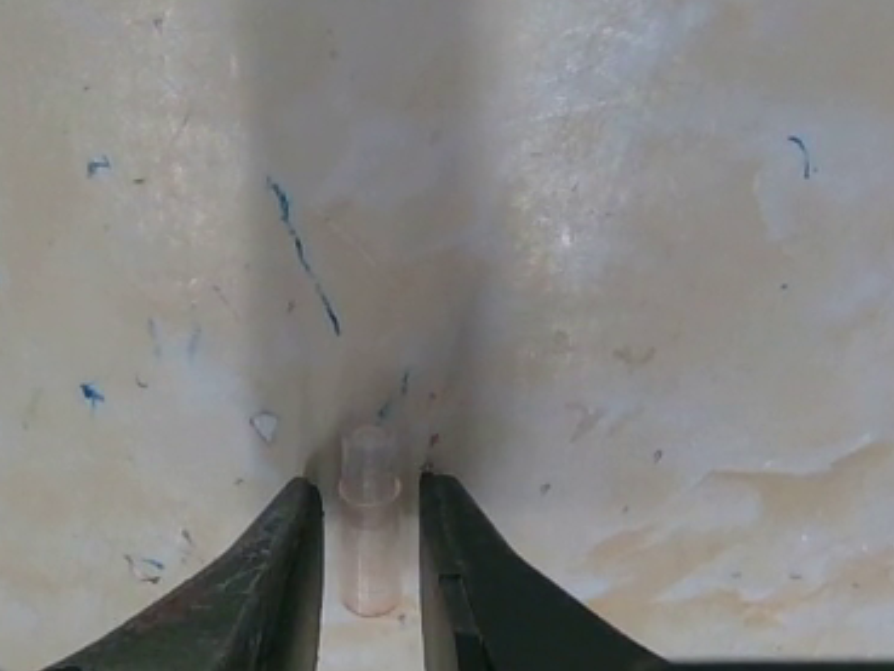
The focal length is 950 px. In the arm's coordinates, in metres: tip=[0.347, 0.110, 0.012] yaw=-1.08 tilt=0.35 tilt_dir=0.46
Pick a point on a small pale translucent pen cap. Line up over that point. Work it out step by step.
Small pale translucent pen cap: at (371, 485)
Where the gripper would land: (371, 483)
Error right in the picture ≈ 0.000 m
Error up in the picture ≈ 0.000 m
Picture right, in the arm's axes = (cos(yaw), sin(yaw)) = (cos(-1.08), sin(-1.08)) = (0.471, -0.882)
Picture up, in the arm's axes = (-sin(yaw), cos(yaw)) = (0.882, 0.471)
Move = error right * picture right + error up * picture up = 0.000 * (0.471, -0.882) + 0.000 * (0.882, 0.471) = (0.000, 0.000) m
Goal = tip + move = (0.347, 0.110) + (0.000, 0.000) = (0.347, 0.110) m
Length of the move = sqrt(0.000^2 + 0.000^2) = 0.000 m
Lined up already (within 0.02 m)? 0.000 < 0.02, so yes
